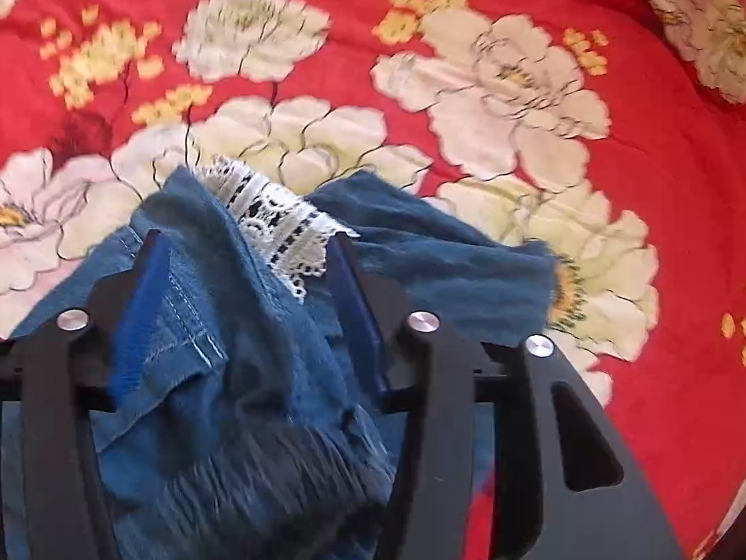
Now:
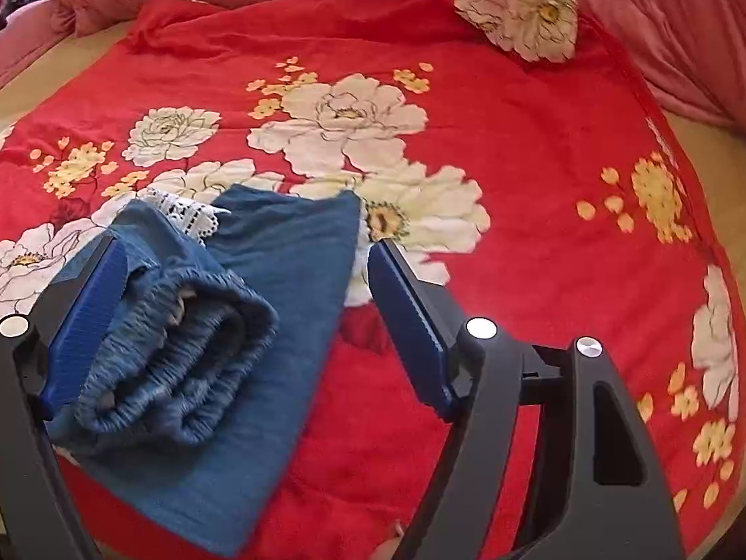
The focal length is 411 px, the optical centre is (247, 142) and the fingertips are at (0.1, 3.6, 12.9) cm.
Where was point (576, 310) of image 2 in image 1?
[686, 465]
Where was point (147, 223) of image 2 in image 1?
[207, 235]
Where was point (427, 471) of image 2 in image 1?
out of view
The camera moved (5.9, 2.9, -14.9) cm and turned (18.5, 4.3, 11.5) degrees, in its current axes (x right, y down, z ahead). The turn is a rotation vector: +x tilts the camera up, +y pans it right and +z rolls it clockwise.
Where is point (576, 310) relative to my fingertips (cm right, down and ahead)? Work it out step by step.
Same point in image 1: (686, 465)
Lens distortion: too large to triangulate
Estimated depth ~ 17.3 cm
Right of the camera ~ 20.0 cm
Down from the camera ~ 10.3 cm
Offset = (right, down, depth) - fingertips = (20.0, 10.3, 17.3) - (0.1, 3.6, 12.9) = (19.9, 6.7, 4.4) cm
Between the fingers? no
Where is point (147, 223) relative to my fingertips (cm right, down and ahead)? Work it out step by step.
Same point in image 1: (207, 235)
Lens distortion: small
Corrected for the turn = (207, 235) rotated by (-18.5, -4.3, -11.5) degrees = (205, 403)
Shift in y = 403 - 223 = 180 px
Pixels from centre = 403 - 142 = 261 px
Depth = (focal length * move down - pixels from centre * move ahead) / shift = (411 * 2.9 - 261 * (-14.9)) / 180 = (1191.9 - (-3888.9)) / 180 = 5080.8 / 180 = 28.2 cm
Right of the camera ~ -7.1 cm
Down from the camera ~ 5.8 cm
Offset = (right, down, depth) - fingertips = (-7.1, 5.8, 28.2) - (0.1, 3.6, 12.9) = (-7.2, 2.2, 15.3) cm
Between the fingers? no
